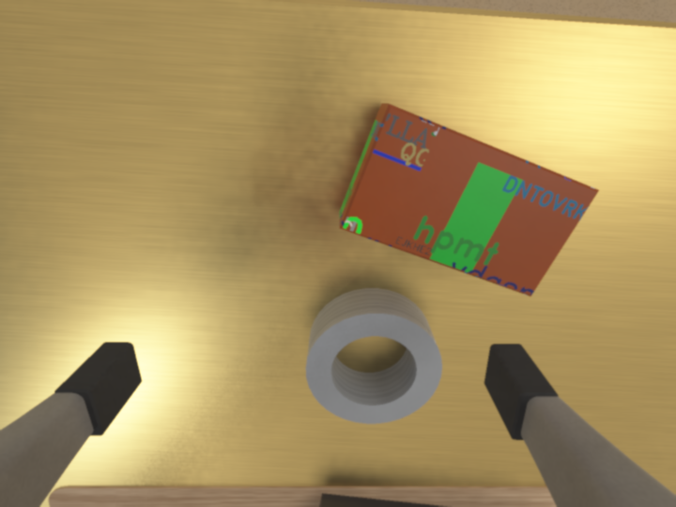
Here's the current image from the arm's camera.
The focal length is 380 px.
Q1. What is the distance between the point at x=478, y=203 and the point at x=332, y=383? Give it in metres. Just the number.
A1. 0.08

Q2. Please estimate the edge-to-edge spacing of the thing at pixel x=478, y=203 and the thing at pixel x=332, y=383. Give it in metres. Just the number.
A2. 0.02

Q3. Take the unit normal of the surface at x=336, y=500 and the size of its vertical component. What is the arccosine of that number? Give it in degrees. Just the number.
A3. 90

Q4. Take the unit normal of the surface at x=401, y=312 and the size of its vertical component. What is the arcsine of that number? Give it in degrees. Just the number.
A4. 0

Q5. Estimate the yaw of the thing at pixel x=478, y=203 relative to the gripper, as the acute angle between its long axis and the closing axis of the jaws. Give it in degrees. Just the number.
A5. 21

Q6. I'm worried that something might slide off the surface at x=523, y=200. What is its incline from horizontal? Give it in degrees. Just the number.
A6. 0

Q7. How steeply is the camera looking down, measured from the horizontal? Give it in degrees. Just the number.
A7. 68

